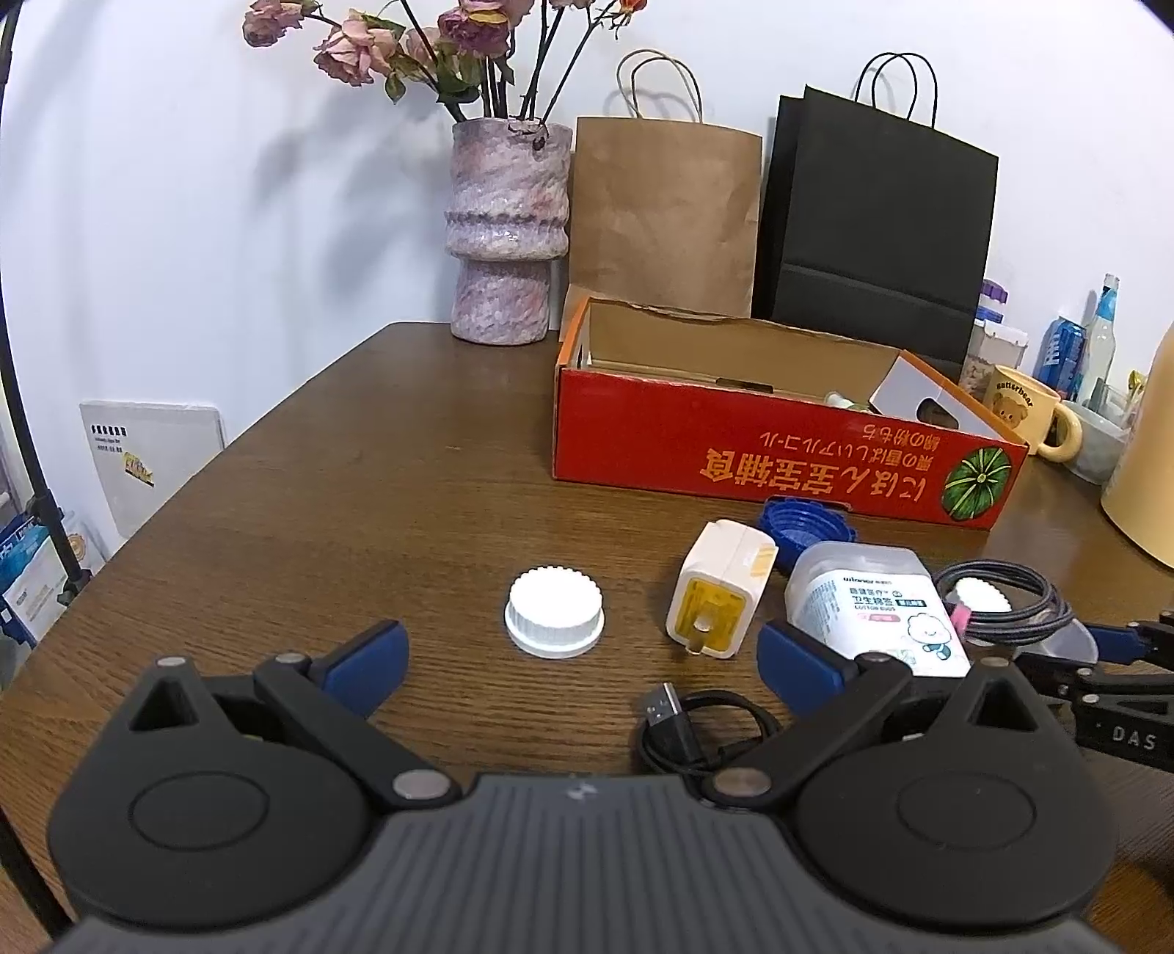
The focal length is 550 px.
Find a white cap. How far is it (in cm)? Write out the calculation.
Position in the image: (556, 604)
Edges: (505, 612), (602, 612)
Size in pixels = 602 - 505 = 97 px
Real size ≈ 3.9 cm
Depth = focal length × real size / size in pixels = 550 × 3.9 / 97 = 22.1 cm
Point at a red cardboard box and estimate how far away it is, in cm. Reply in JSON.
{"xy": [662, 402], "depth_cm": 29.4}
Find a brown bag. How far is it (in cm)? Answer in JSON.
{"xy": [662, 194], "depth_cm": 51.7}
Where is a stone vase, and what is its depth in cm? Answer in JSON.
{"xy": [511, 166], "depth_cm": 45.5}
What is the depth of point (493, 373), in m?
0.485
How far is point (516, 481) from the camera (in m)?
0.325
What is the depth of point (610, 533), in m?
0.288
